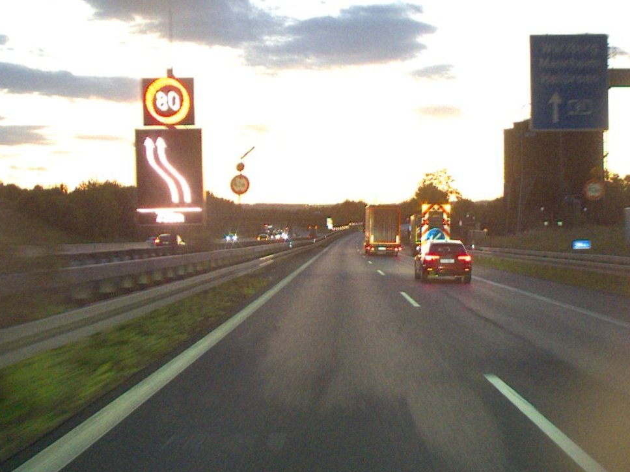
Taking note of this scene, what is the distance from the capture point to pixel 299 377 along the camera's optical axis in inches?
460

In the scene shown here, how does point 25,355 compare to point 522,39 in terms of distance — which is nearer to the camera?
point 25,355

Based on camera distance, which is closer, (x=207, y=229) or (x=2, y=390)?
(x=2, y=390)

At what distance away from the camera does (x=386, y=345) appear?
15.2 metres

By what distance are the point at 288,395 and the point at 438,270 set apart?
25121 millimetres

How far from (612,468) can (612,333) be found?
1059 centimetres

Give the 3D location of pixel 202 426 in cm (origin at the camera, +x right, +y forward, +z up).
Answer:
(-92, 869, -149)

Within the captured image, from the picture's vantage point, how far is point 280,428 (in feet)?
27.8

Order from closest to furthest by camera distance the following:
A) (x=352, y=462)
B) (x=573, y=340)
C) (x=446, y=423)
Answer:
(x=352, y=462) < (x=446, y=423) < (x=573, y=340)

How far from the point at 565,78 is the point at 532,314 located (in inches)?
765

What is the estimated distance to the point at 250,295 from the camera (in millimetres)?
27408

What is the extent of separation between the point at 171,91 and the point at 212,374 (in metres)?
16.9

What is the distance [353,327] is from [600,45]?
24.6 m

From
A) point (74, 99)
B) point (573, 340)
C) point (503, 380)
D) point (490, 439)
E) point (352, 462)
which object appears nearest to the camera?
point (352, 462)

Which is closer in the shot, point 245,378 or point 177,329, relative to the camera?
point 245,378

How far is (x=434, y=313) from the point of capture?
2164 centimetres

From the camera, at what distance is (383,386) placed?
36.1 feet

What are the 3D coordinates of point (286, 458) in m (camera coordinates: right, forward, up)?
(-0.20, 7.43, -1.49)

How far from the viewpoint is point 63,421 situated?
8.91 metres

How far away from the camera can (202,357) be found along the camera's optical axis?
13798 millimetres

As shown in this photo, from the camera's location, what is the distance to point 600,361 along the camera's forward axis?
43.4 feet

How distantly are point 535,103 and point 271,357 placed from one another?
1084 inches

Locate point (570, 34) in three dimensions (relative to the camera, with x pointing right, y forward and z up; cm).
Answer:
(961, 3908, 722)
